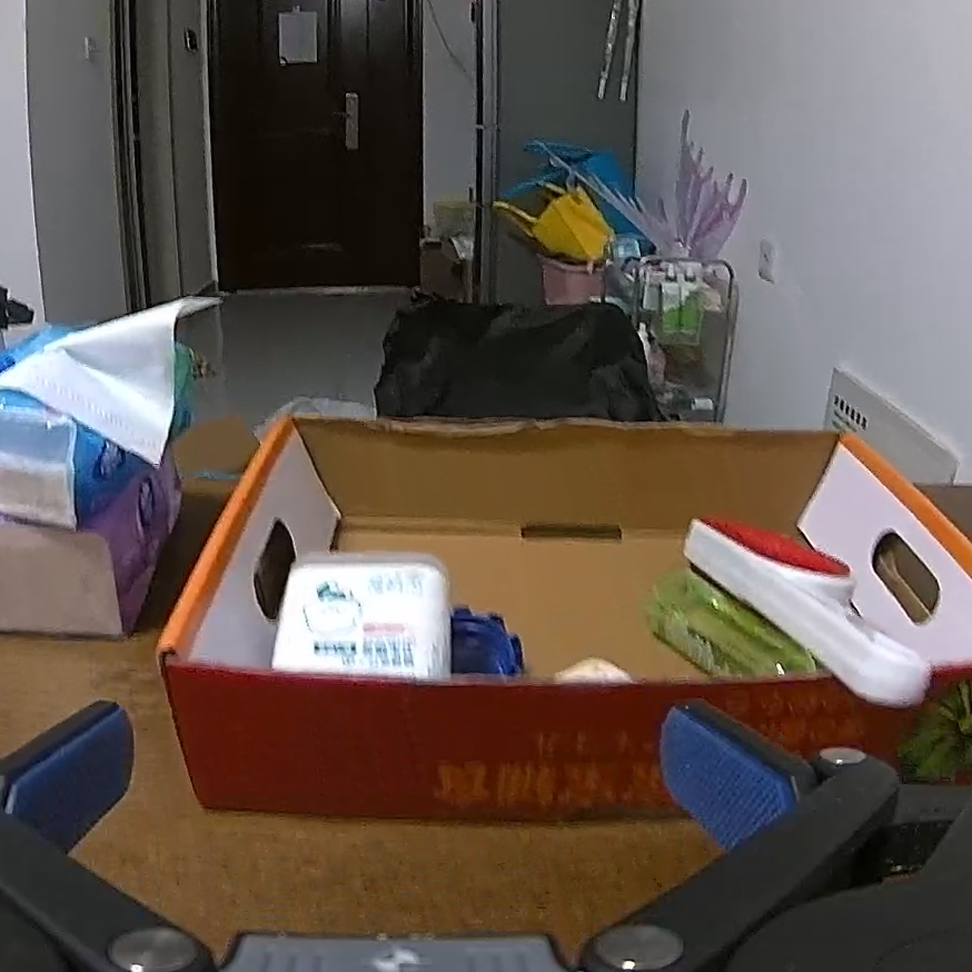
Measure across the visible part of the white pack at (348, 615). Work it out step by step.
True span ≈ 6.3 cm
Opposite edges: (278, 615), (450, 617)
Apparent span = √((450 - 278)² + (617 - 615)²) = 172 px
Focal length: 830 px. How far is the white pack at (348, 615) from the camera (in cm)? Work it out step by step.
Depth = focal length · true span / apparent span = 830 · 6.3 / 172 = 30.4 cm
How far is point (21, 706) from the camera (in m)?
0.332
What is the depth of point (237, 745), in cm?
26.5
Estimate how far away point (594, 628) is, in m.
0.393
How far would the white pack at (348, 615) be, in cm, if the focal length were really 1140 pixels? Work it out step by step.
Depth = focal length · true span / apparent span = 1140 · 6.3 / 172 = 41.8 cm
